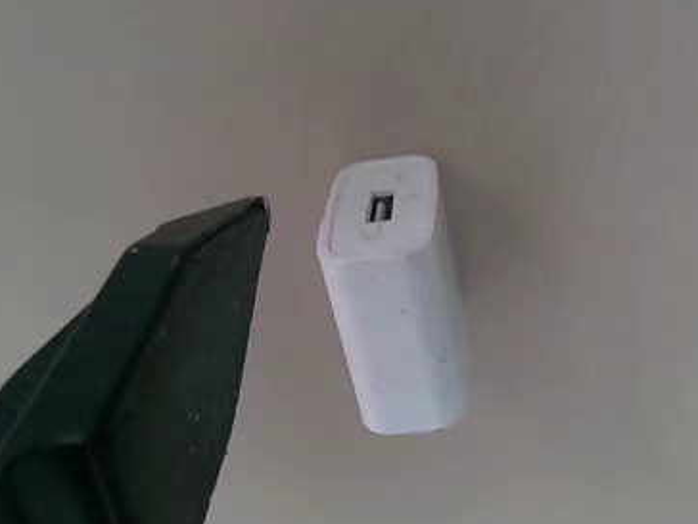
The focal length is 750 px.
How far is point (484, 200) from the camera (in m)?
0.17
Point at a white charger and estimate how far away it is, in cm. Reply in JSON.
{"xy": [384, 248], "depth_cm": 13.2}
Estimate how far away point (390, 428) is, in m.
0.15
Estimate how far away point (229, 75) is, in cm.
15.3
